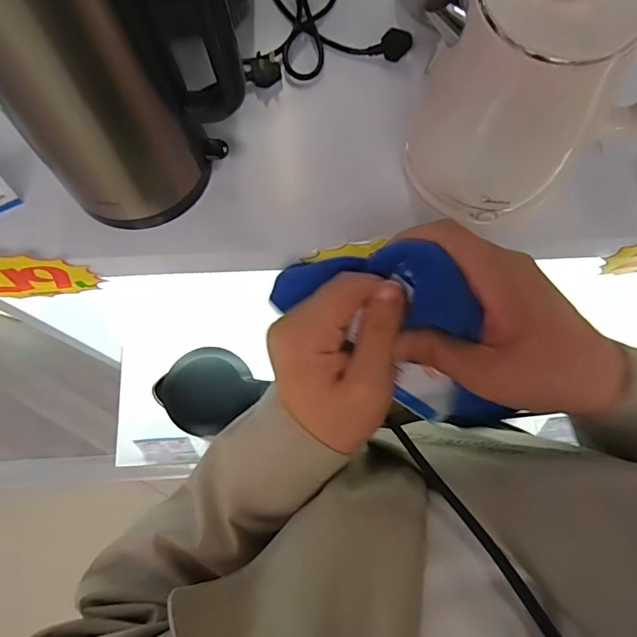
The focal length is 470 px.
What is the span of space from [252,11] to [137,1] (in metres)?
0.299

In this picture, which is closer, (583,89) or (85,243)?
(583,89)

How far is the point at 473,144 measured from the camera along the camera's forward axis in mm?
449

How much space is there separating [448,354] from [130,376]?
2.614 feet

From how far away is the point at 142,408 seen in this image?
887mm

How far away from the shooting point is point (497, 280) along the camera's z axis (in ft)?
0.748

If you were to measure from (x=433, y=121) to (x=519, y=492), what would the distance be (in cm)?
36.5

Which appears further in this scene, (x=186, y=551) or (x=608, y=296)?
(x=608, y=296)

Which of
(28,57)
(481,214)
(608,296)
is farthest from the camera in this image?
(608,296)

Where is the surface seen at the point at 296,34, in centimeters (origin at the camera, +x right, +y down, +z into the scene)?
(-2.5, -34.7, 60.5)

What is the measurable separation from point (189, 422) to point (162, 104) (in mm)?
415

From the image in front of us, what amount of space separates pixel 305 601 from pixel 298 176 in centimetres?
45.3

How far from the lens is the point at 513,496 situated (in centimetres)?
21.7

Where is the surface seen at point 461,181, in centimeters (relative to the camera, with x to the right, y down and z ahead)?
(14.8, -13.7, 48.1)

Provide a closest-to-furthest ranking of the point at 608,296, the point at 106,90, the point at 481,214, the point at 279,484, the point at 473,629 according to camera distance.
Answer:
the point at 473,629 → the point at 279,484 → the point at 106,90 → the point at 481,214 → the point at 608,296

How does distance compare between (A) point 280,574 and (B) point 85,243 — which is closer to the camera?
(A) point 280,574

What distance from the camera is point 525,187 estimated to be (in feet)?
1.500

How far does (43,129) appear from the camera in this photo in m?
0.418

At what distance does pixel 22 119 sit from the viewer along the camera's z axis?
408 millimetres

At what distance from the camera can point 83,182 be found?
479mm

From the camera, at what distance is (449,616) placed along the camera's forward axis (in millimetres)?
172

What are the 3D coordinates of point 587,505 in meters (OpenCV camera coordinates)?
(0.122, 0.085, 0.201)

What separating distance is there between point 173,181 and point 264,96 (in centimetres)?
17.2
